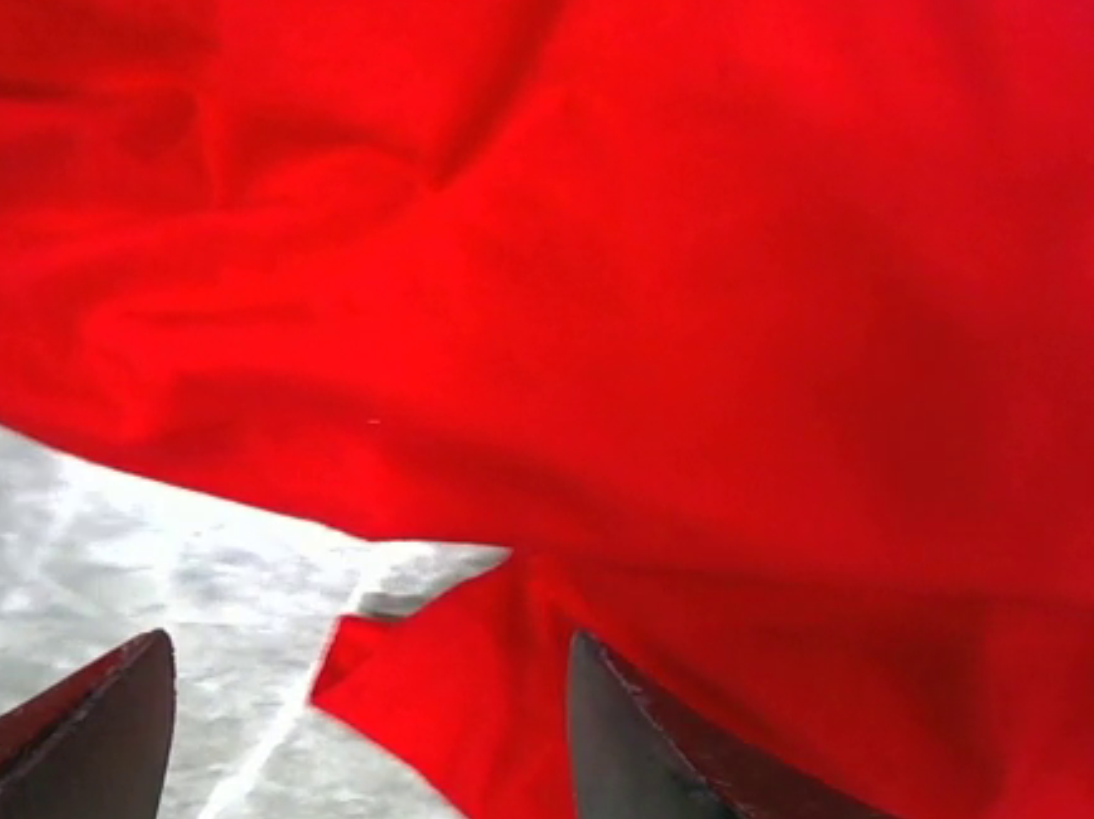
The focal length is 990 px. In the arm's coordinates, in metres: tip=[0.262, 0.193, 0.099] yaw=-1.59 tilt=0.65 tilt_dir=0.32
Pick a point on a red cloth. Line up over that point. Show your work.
Red cloth: pixel (192, 139)
Where the gripper would land: (458, 542)
Error right in the picture ~ -0.060 m
Error up in the picture ~ 0.084 m
Picture right, in the arm's axes = (cos(yaw), sin(yaw)) = (cos(-1.59), sin(-1.59)) = (-0.019, -1.000)
Picture up, in the arm's axes = (-sin(yaw), cos(yaw)) = (1.000, -0.019)
Move = error right * picture right + error up * picture up = -0.060 * (-0.019, -1.000) + 0.084 * (1.000, -0.019) = (0.085, 0.058) m
Target = tip + move = (0.262, 0.193) + (0.085, 0.058) = (0.347, 0.251) m
Length of the move = sqrt(0.085**2 + 0.058**2) = 0.103 m
Already lined up (within 0.02 m)? 0.103 >= 0.02, so no
